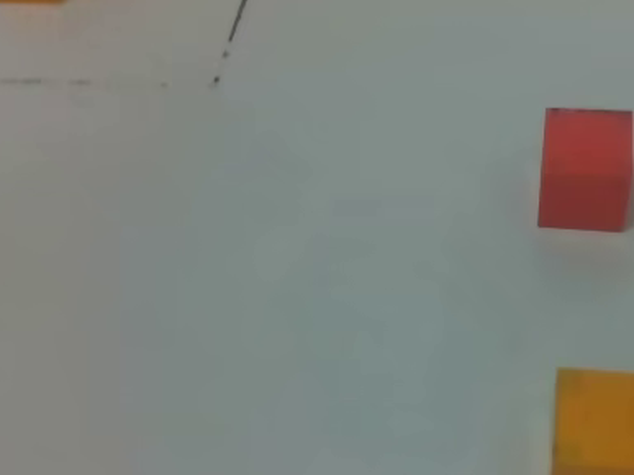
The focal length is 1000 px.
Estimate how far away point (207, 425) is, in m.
0.401
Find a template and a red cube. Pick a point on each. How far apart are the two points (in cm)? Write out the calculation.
Template: pixel (156, 10), depth ~ 57.1 cm
Red cube: pixel (585, 167), depth ~ 43.9 cm
Difference in the image plane ~ 24.9 cm
Depth difference = 57.1 - 43.9 = 13.2 cm
Distance = sqrt(difference in the image plane**2 + depth difference**2) = sqrt(24.9**2 + 13.2**2) = 28.2 cm
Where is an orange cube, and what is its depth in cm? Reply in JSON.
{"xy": [610, 439], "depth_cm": 35.7}
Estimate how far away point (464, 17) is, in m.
0.568
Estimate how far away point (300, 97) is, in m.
0.525
